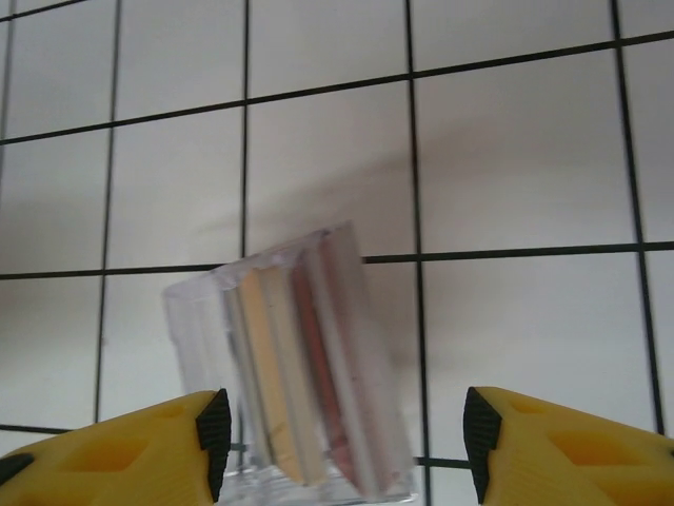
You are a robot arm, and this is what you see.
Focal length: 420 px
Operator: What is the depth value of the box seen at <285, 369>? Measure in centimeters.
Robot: ~16.1 centimetres
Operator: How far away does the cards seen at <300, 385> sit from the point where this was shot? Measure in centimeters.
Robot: ~15.8 centimetres
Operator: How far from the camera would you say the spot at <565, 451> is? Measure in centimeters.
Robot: ~6.7 centimetres
